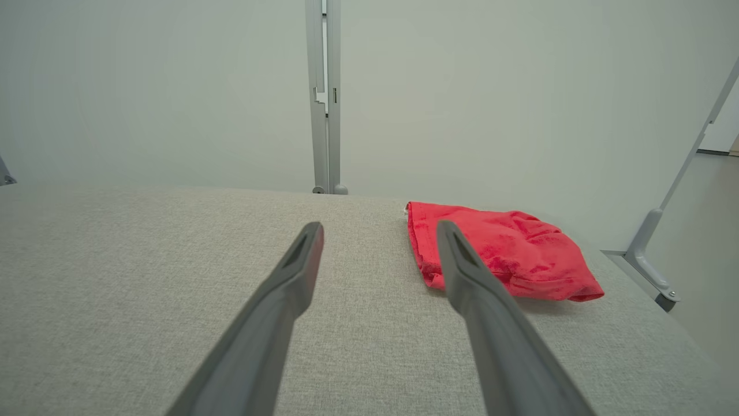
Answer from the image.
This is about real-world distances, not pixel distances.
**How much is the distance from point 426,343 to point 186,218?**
roughly 0.334 metres

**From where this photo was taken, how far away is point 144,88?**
roughly 0.679 metres

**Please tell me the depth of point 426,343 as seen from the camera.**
roughly 0.235 metres

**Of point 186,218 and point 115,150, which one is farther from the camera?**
point 115,150

